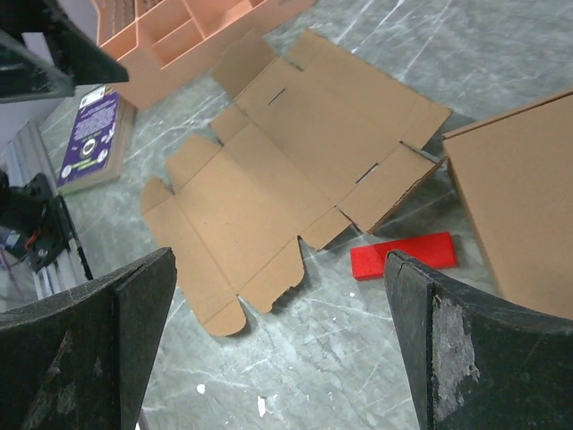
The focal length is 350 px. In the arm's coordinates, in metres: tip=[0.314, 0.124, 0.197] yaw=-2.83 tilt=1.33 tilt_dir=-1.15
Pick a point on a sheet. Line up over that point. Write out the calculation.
Sheet: at (280, 260)
Spot straight below the gripper: (381, 312)
Error right in the image ≈ -0.098 m
Error up in the image ≈ 0.059 m
Image right, in the arm's axes = (cos(yaw), sin(yaw)) = (cos(-2.83), sin(-2.83)) = (-0.952, -0.307)
Image up, in the arm's axes = (-sin(yaw), cos(yaw)) = (0.307, -0.952)
Move = error right × image right + error up × image up = -0.098 × (-0.952, -0.307) + 0.059 × (0.307, -0.952) = (0.111, -0.026) m
Target = tip + move = (0.314, 0.124) + (0.111, -0.026) = (0.425, 0.098) m
Length of the move = √(0.111² + (-0.026)²) = 0.114 m
Lined up to begin with (within 0.02 m)? 0.114 ≥ 0.02, so no
